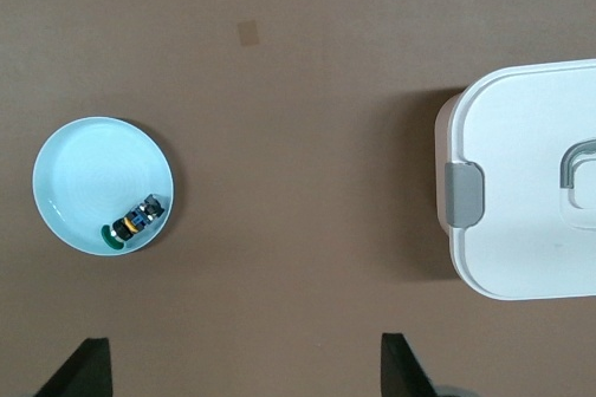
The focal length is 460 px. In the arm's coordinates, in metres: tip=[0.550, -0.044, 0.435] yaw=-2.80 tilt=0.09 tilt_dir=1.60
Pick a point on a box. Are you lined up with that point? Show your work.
Box: pixel (535, 239)
Spot straight below the gripper: (280, 159)
Offset right in the picture ≈ 0.255 m
Offset up in the picture ≈ -0.060 m
Picture right, in the arm's axes = (cos(yaw), sin(yaw)) = (cos(-2.80), sin(-2.80)) = (-0.942, -0.335)
Picture up, in the arm's axes = (-sin(yaw), cos(yaw)) = (0.335, -0.942)
Move = offset right · picture right + offset up · picture up = 0.255 · (-0.942, -0.335) + (-0.060) · (0.335, -0.942) = (-0.260, -0.029) m
Target = tip + move = (0.550, -0.044) + (-0.260, -0.029) = (0.290, -0.073) m
Length of the move = √((-0.260)² + (-0.029)²) = 0.262 m
Lined up (within 0.02 m)? 0.262 ≥ 0.02, so no
